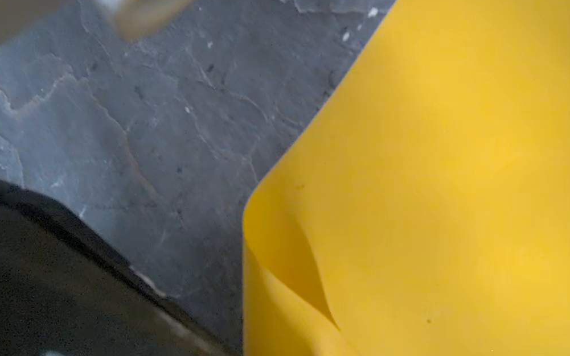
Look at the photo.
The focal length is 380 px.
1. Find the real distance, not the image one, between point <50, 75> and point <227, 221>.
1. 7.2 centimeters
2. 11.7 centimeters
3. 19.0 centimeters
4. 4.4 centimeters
2
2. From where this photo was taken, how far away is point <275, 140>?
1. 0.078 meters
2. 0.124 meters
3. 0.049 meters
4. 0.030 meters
2
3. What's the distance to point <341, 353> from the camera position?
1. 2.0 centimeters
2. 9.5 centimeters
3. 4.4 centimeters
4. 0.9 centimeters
2
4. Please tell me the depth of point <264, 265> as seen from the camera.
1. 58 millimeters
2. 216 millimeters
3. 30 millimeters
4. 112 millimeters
4
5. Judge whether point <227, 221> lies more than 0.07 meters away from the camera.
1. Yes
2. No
1
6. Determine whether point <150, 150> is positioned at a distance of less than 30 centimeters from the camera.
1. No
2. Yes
2
